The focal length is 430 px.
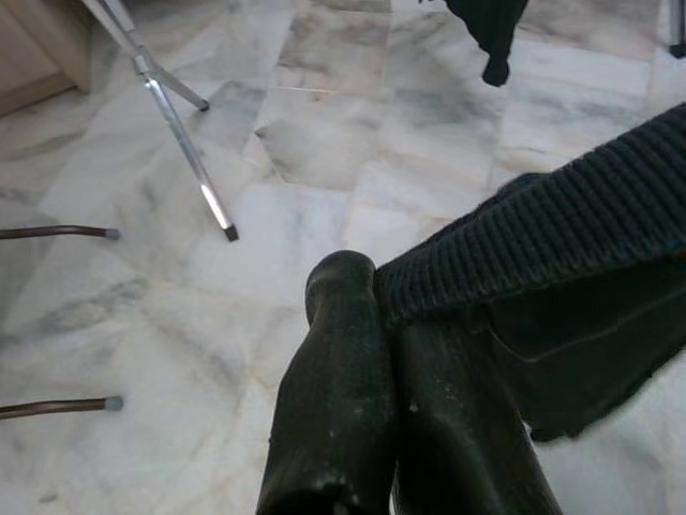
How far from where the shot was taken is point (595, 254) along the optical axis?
6.1 centimetres

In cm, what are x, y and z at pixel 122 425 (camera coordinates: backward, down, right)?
(-79.8, 30.4, -40.9)

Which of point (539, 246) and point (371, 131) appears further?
point (371, 131)

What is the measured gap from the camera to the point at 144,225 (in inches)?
38.44

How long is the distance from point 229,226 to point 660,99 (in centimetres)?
93.8

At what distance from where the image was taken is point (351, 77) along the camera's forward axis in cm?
108.8

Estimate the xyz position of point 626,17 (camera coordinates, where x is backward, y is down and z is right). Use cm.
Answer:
(-101.1, -58.3, 67.8)

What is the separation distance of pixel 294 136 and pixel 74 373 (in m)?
0.690

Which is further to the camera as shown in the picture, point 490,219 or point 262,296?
point 262,296

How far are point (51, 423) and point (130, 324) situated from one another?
0.229m

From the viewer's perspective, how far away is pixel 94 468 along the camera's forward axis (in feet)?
2.549

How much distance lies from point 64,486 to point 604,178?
38.84 inches

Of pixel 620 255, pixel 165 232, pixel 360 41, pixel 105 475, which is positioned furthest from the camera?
pixel 360 41

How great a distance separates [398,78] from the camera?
1054mm

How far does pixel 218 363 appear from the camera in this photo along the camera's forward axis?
0.805 meters

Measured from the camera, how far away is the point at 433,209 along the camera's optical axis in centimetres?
86.7

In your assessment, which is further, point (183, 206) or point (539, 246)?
point (183, 206)

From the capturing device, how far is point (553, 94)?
3.085ft

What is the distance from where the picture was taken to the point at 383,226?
34.22 inches

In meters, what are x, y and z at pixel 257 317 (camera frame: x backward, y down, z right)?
(-0.829, 0.106, -0.162)

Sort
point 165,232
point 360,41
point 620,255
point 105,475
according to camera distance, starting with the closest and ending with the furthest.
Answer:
point 620,255, point 105,475, point 165,232, point 360,41

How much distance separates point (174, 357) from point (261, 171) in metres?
0.447
